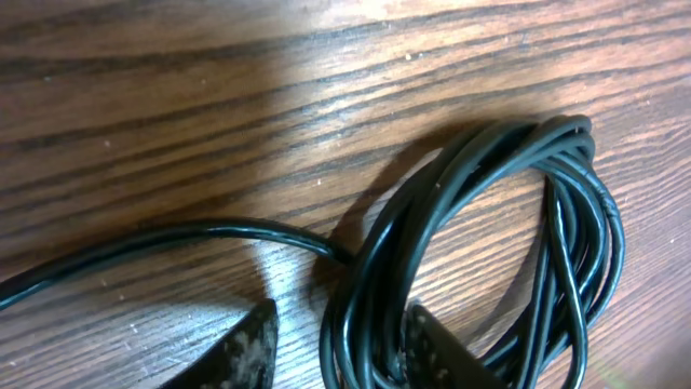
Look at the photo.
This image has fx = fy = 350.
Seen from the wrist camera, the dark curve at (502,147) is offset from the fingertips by 0.044m right.
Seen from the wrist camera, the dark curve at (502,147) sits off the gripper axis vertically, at 0.042m up.
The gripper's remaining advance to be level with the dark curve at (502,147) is 0.021m.
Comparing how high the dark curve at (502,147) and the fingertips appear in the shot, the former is higher.
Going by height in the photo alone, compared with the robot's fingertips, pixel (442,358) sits lower.
